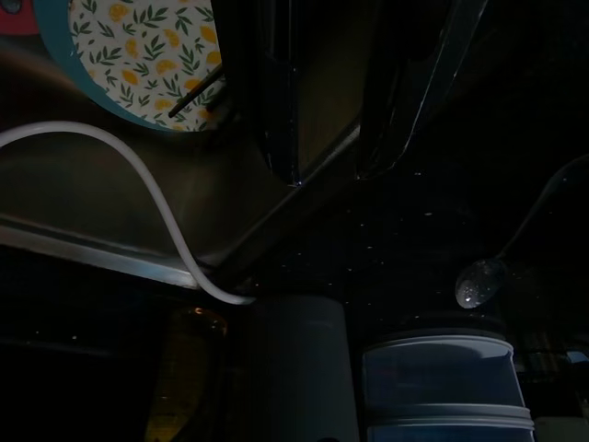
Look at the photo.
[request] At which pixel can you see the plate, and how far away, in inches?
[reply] (139, 55), 14.9 inches
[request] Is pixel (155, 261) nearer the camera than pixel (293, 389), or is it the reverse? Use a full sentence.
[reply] Comparing how far pixel (155, 261) and pixel (293, 389) are from the camera, the nearer is pixel (293, 389).
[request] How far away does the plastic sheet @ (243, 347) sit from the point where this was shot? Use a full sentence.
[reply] I don't see a plastic sheet.
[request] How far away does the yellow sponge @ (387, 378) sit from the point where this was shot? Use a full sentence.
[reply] I can't find the yellow sponge in this picture.
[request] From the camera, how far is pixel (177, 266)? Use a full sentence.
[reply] Relative to the camera, pixel (177, 266) sits at a depth of 16.4 inches.
